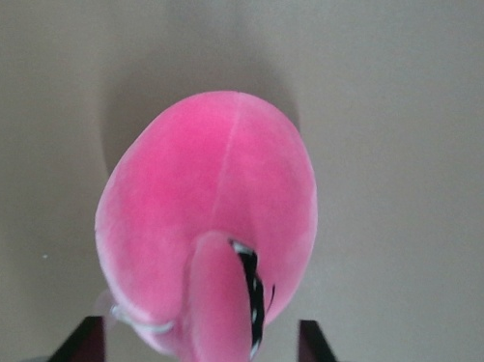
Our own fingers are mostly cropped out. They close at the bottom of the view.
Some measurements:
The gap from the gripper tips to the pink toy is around 5.7 centimetres.
